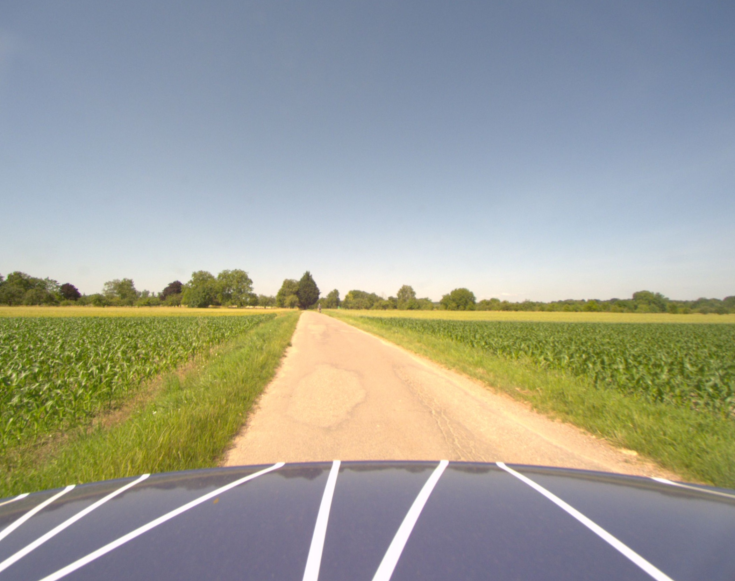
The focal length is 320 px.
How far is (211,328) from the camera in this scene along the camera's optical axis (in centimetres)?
1715

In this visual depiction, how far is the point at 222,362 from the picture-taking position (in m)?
7.18

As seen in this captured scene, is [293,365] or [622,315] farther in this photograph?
[622,315]

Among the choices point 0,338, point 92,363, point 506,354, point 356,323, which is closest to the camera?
point 92,363

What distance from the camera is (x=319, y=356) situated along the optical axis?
922cm

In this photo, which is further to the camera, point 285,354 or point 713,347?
point 713,347

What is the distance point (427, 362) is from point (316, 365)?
116 inches

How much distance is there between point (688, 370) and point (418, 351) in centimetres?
752

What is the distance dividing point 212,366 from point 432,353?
5935 millimetres

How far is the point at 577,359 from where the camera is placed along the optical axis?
9.12 m

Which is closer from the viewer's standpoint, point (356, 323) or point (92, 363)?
point (92, 363)

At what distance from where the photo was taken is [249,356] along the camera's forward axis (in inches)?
263

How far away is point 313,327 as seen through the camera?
19.6 m

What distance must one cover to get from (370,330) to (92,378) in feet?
41.1

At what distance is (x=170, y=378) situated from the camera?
671 cm

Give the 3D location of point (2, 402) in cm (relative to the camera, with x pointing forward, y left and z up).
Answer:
(432, 562, -172)

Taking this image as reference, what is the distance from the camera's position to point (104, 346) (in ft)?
31.6

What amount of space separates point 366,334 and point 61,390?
40.3 ft

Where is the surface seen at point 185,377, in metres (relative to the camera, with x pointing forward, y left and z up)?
(6.36, 3.89, -1.86)

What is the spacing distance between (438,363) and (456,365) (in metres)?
0.62

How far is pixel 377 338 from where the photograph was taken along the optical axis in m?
14.1

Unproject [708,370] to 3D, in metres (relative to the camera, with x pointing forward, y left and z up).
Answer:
(8.78, -8.46, -2.04)

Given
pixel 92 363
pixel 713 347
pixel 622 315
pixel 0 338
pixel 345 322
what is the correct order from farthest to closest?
pixel 622 315, pixel 345 322, pixel 713 347, pixel 0 338, pixel 92 363
